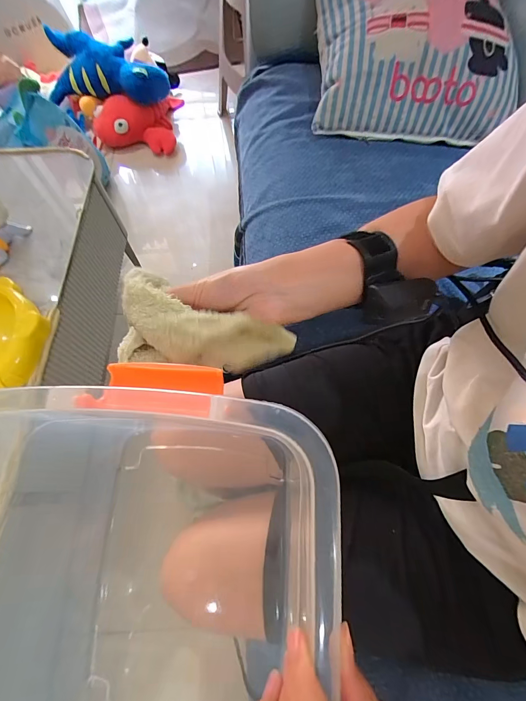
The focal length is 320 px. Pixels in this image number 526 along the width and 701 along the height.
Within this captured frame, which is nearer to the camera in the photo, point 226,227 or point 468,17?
point 468,17

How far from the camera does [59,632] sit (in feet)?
1.10

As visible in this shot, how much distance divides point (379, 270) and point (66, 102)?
168.7 cm

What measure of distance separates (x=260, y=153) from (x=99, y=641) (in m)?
0.80

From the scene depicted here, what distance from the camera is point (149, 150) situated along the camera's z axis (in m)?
1.36

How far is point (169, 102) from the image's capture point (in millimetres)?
1432

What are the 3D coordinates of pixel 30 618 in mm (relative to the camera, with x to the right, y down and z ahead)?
(-244, 282, 333)

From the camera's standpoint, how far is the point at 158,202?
3.812ft

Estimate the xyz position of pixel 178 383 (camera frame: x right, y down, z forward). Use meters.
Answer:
(-0.059, 0.023, 0.223)

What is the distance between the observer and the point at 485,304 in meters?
0.39

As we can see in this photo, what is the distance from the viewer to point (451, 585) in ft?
1.00

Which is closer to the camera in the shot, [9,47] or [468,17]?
[468,17]

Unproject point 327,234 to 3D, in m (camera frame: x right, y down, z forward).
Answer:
(0.106, -0.192, 0.525)

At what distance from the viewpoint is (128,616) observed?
0.37 m

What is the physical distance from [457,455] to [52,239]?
0.76 metres

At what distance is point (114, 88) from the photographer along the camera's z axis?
132.2 cm

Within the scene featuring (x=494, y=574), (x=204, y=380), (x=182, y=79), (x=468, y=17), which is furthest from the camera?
(x=182, y=79)

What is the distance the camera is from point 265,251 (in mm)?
567

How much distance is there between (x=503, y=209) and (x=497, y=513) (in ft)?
0.77

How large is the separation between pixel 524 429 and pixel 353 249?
0.18 m

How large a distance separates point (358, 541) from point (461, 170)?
36.4 cm

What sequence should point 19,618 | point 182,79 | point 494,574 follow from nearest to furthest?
point 494,574
point 19,618
point 182,79

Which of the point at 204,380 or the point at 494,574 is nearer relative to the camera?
the point at 204,380
